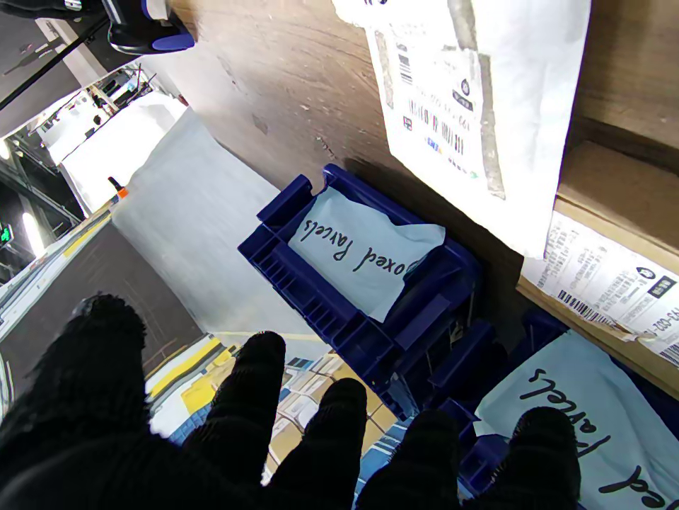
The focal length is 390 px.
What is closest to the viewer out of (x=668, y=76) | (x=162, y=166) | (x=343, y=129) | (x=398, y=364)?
(x=668, y=76)

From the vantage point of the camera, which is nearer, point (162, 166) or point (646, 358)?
point (646, 358)

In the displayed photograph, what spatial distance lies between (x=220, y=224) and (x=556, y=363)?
741mm

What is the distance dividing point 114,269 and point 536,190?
3.118 ft

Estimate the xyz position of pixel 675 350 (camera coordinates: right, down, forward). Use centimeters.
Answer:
(15.7, 4.5, 18.7)

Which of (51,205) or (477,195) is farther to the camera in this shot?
(51,205)

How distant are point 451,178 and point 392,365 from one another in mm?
165

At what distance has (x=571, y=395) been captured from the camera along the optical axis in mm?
259

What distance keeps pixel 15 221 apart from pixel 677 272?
550.8 centimetres

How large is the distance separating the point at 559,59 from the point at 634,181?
2.91 inches

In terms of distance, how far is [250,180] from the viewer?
90.5 cm

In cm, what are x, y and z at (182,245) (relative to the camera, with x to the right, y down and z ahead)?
(-36.2, -2.2, 86.5)

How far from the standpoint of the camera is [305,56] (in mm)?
318

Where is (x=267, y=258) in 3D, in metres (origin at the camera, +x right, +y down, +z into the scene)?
(-0.072, 0.004, 0.381)

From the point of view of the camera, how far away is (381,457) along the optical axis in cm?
50.9

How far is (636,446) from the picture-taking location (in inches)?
8.98

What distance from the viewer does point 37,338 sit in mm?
826

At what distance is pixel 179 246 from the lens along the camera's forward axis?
2.847 ft

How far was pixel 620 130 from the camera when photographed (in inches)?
6.65

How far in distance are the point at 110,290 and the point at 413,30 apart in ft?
2.989

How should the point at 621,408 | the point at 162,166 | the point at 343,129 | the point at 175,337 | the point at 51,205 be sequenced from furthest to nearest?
the point at 51,205 > the point at 162,166 > the point at 175,337 > the point at 343,129 > the point at 621,408

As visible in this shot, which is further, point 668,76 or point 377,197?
point 377,197

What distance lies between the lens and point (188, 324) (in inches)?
29.33
